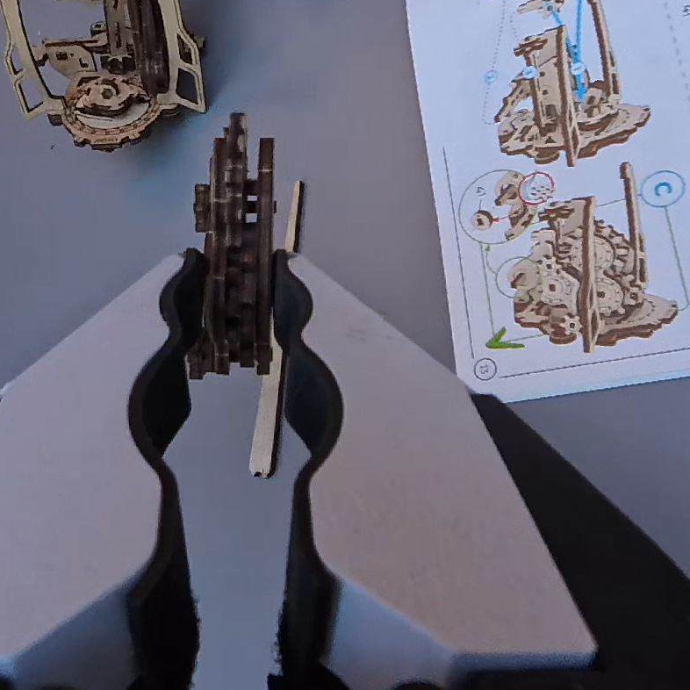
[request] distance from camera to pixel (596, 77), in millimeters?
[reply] Around 211 millimeters
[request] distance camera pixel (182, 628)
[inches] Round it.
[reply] Around 9 inches
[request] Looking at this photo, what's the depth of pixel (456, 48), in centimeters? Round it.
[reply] Around 23 centimeters
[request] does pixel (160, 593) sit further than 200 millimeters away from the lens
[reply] Nope
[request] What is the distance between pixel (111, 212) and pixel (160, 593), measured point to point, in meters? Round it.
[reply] Around 0.26 meters
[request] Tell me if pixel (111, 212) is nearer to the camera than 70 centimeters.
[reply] Yep
